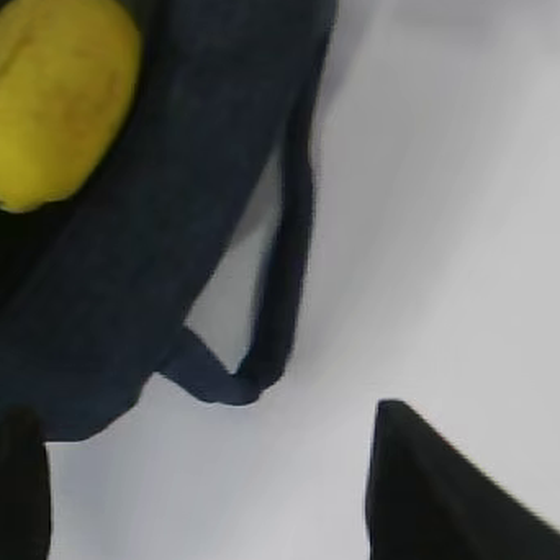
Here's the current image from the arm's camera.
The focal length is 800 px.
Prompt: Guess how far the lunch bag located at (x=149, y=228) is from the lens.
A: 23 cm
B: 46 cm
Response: A

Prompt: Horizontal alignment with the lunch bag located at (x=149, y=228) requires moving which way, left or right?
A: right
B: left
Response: B

